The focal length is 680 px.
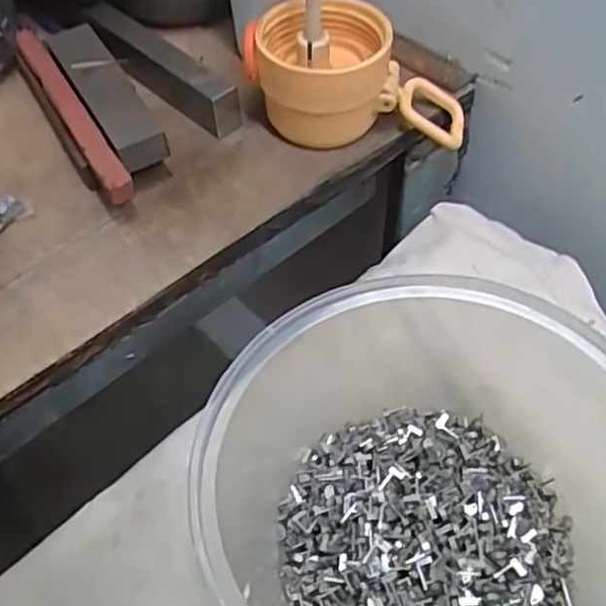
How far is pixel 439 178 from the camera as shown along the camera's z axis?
1.316ft

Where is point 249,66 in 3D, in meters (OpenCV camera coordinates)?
(-0.026, -0.115, 0.333)

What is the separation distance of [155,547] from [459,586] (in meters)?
0.111

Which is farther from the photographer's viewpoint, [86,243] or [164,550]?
[86,243]

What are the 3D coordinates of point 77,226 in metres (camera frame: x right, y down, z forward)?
(-0.108, -0.037, 0.328)

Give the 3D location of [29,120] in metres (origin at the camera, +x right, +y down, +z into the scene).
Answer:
(-0.152, -0.101, 0.379)

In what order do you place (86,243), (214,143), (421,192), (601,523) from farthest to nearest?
(421,192) → (214,143) → (86,243) → (601,523)

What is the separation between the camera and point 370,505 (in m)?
0.244

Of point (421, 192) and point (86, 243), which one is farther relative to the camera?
point (421, 192)

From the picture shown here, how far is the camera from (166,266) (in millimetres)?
307

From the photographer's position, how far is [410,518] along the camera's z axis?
0.780 feet

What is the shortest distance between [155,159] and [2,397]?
0.420 feet

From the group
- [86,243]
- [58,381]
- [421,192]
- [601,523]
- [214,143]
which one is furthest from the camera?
[421,192]

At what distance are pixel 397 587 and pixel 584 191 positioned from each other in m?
0.273

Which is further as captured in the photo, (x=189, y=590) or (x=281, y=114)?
(x=281, y=114)

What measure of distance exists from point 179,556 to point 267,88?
0.729ft

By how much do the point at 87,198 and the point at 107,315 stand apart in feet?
0.260

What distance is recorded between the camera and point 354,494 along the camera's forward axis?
0.248 metres

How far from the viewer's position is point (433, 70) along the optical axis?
0.383m

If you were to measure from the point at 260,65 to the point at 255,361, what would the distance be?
6.87 inches

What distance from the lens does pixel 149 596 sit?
24.3 centimetres

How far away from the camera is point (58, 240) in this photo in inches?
12.67

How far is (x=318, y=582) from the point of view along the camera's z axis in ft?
0.790
